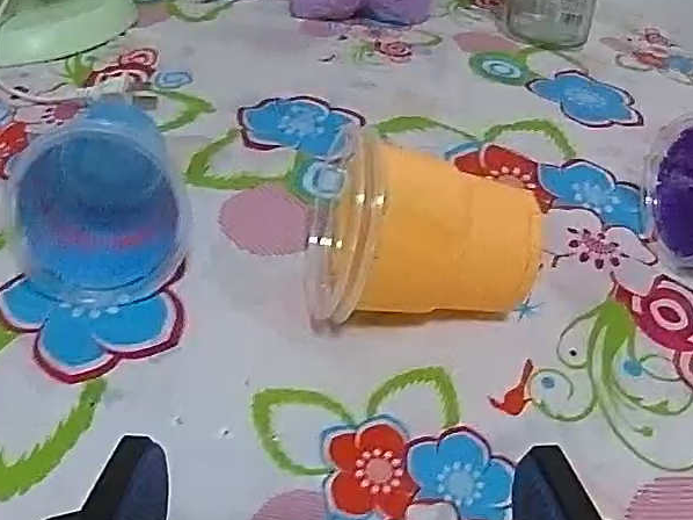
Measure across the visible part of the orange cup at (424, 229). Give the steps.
True span ≈ 6.1 cm
Opposite edges: (424, 153), (424, 313)
Span in pixels = 313 - 153 = 160 px
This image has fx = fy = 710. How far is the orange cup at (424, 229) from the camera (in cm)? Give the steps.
Distance = focal length · true span / span in pixels = 710 · 6.1 / 160 = 27.1 cm
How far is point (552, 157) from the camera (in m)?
0.412
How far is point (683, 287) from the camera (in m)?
0.318
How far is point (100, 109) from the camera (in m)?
0.309
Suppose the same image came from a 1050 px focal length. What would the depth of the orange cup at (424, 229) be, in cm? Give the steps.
Distance = focal length · true span / span in pixels = 1050 · 6.1 / 160 = 40.0 cm
